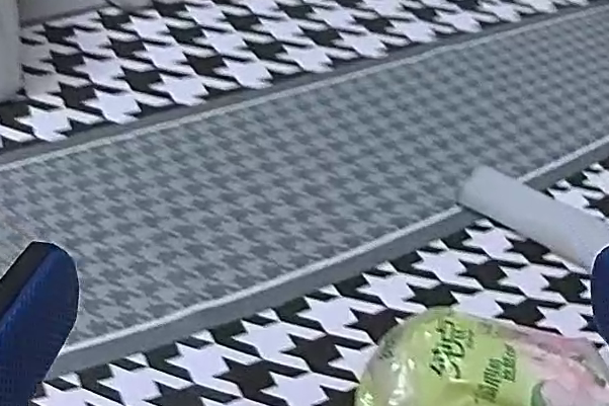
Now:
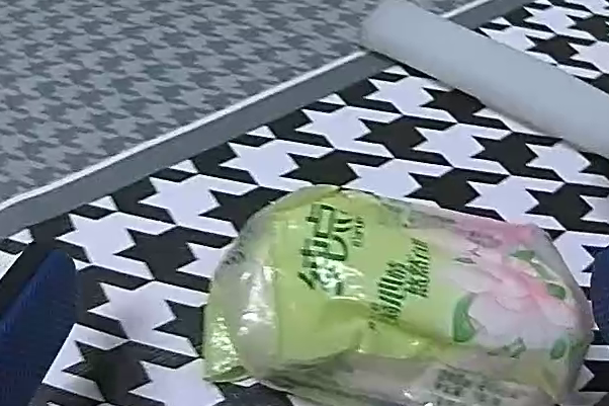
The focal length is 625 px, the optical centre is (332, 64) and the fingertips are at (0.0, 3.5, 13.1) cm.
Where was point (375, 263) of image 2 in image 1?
[481, 359]
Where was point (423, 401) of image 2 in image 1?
out of view
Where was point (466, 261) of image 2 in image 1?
[539, 360]
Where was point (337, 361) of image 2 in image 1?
out of view
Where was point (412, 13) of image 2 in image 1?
[496, 179]
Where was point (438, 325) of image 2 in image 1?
[521, 400]
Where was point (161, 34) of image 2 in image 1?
[303, 186]
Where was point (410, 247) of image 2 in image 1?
[503, 349]
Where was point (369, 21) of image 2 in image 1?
[464, 184]
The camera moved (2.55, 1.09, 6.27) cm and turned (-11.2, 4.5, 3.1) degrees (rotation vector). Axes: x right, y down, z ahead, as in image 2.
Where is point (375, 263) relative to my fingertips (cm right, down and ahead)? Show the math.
Match in image 1: (481, 359)
Lens distortion: too large to triangulate
Depth: about 11.9 cm
Right of the camera = (x - centre x) * depth / focal length = (375 - 332) * 11.9 / 625 = 0.8 cm
Down from the camera = (y - centre y) * depth / focal length = (263 - 64) * 11.9 / 625 = 3.8 cm
From the fingertips = (right, down, depth) - fingertips = (0.8, 3.8, 11.9) - (0.0, 3.5, 13.1) = (0.8, 0.3, -1.2) cm
Would closing now pinch that exact spot? yes
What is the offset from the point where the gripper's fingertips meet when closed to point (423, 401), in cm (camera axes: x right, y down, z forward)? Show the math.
Match in image 1: out of view, so can't triangulate
Depth: about 11.5 cm
Right of the camera: about 1.9 cm
Down from the camera: about 7.0 cm
From the fingertips = (right, down, depth) - fingertips = (1.9, 7.0, 11.5) - (0.0, 3.5, 13.1) = (1.9, 3.5, -1.6) cm
Would closing now pinch that exact spot? no
